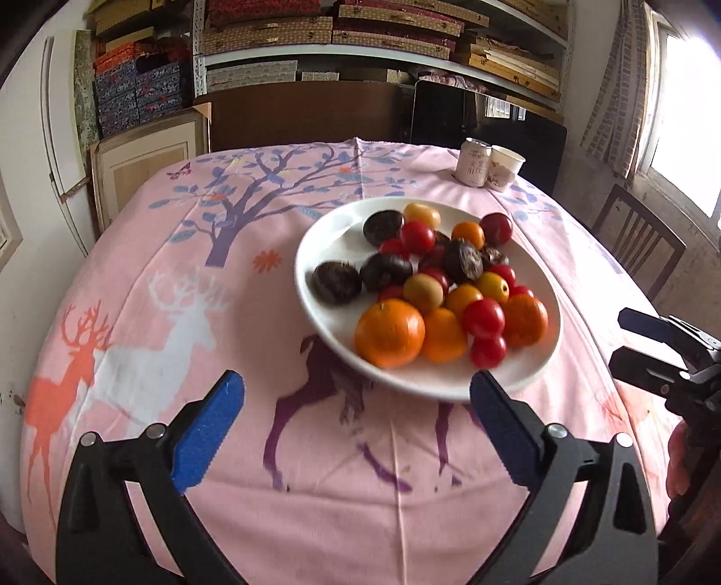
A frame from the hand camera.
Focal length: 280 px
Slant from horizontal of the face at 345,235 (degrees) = 35
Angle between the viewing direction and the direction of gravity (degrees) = 44
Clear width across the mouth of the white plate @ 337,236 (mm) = 232
